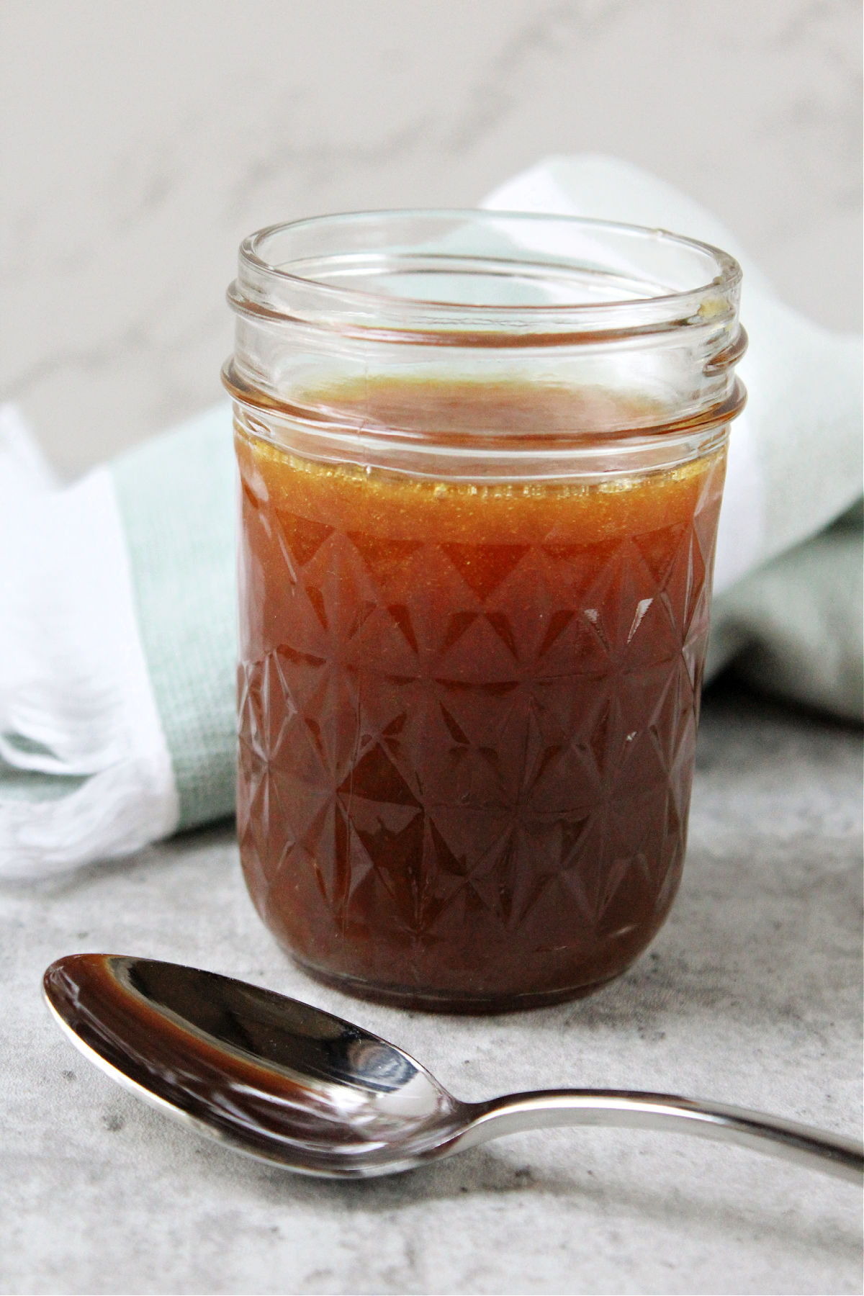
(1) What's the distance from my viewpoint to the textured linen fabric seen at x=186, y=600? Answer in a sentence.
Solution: It's about 374 mm away.
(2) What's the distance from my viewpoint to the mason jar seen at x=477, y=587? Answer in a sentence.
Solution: It's about 290 mm away.
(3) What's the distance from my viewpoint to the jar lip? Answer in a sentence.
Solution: It's about 281 mm away.
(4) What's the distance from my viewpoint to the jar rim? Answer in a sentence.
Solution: It's about 283 mm away.
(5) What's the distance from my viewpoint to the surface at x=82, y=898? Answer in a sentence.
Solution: It's about 350 mm away.
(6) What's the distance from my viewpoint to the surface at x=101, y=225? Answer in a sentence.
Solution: It's about 509 mm away.
